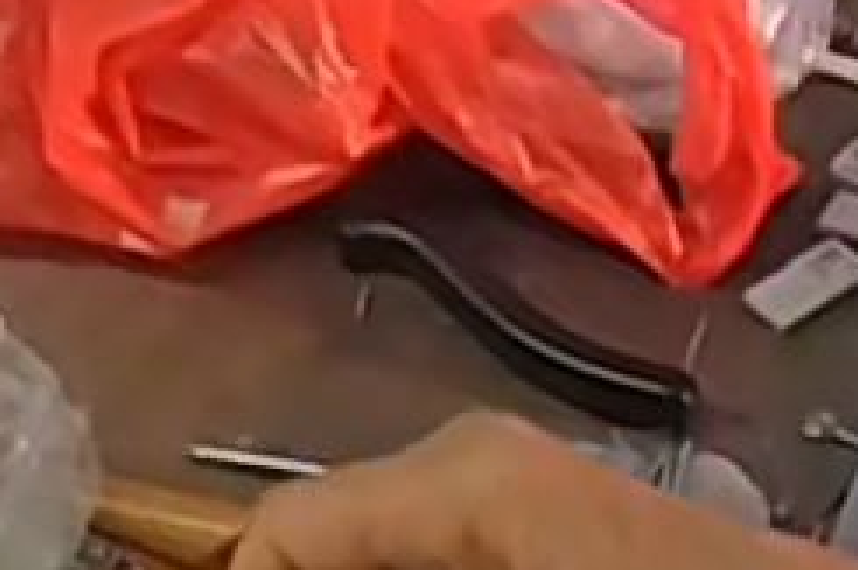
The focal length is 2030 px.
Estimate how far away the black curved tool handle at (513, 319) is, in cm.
45.1
